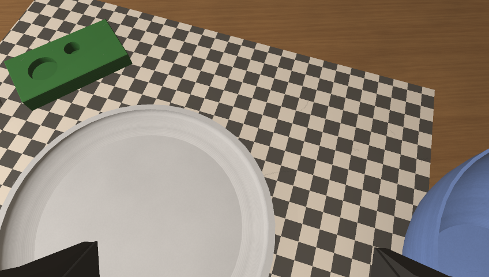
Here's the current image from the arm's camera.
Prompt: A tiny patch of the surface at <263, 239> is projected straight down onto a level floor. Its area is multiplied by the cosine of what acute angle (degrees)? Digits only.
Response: 34

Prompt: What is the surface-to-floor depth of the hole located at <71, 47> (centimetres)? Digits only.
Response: 0.9

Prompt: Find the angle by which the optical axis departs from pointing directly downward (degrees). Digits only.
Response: 24

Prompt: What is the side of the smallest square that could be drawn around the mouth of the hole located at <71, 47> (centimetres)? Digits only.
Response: 1.2

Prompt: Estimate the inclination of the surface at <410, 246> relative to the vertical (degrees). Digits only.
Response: 9

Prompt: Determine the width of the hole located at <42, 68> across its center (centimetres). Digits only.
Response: 2.0

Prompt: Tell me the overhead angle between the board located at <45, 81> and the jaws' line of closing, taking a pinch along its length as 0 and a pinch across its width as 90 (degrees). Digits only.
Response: 35

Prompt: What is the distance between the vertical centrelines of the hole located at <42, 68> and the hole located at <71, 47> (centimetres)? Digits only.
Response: 2.5

